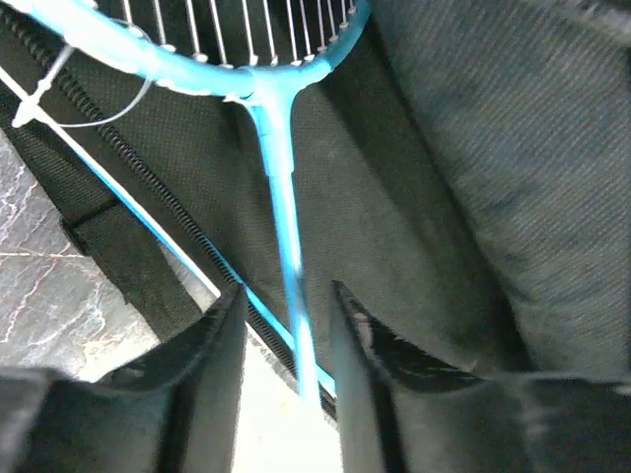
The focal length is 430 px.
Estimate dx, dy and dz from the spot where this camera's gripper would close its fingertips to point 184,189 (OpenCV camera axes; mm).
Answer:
(-37, -36, 3)

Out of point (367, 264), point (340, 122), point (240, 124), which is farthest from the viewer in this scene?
point (367, 264)

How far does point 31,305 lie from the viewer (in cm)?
13.0

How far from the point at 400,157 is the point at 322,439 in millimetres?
145

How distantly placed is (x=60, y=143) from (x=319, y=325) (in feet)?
0.420

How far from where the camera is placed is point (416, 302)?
0.239m

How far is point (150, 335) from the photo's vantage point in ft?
0.507

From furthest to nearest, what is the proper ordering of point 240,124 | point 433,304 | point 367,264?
point 433,304
point 367,264
point 240,124

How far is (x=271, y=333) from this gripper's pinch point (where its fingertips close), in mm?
44

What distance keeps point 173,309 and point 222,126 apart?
2.78 inches

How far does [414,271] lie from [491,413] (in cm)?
20.5

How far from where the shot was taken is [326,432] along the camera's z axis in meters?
0.215

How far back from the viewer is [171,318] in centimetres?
15.7

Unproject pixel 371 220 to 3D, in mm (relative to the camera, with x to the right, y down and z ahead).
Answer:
(27, -8, 210)

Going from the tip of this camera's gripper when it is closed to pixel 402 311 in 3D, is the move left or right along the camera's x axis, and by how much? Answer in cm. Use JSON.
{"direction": "right", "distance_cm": 5.7}

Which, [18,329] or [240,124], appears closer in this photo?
[18,329]

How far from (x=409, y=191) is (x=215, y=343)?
0.494ft

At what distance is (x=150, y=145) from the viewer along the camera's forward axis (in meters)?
0.140

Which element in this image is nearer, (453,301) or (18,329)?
(18,329)

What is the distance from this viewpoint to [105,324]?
0.474 ft

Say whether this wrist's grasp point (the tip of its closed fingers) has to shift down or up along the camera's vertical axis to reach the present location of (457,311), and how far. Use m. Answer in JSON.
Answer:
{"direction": "down", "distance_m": 0.026}

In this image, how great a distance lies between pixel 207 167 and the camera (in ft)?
0.510

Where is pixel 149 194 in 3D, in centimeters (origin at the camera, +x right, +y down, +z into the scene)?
(-5.7, -1.4, 14.3)

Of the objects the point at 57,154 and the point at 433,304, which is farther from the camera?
the point at 433,304

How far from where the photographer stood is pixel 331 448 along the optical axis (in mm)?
219

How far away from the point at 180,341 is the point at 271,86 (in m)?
0.070

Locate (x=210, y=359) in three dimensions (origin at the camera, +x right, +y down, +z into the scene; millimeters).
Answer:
(-21, 24, 83)
